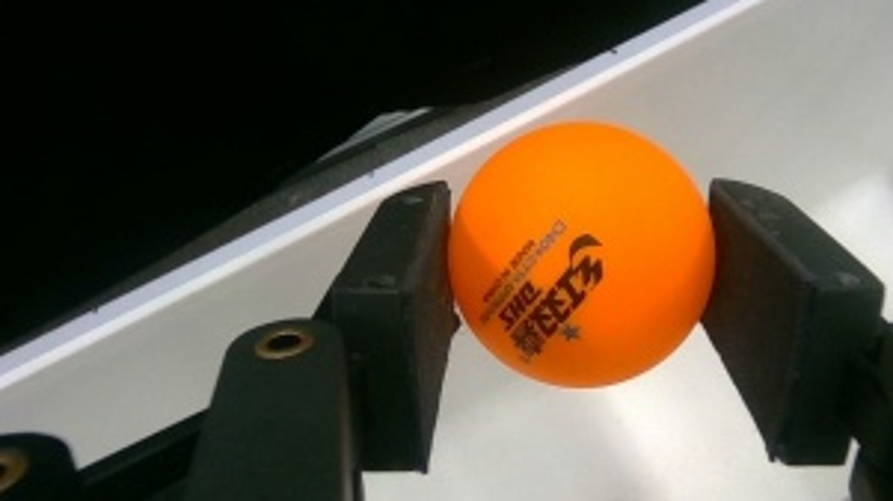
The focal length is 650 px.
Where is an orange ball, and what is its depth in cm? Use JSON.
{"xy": [580, 247], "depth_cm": 8.8}
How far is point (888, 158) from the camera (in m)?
0.21
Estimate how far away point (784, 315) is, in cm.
7.9
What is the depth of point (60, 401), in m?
0.13
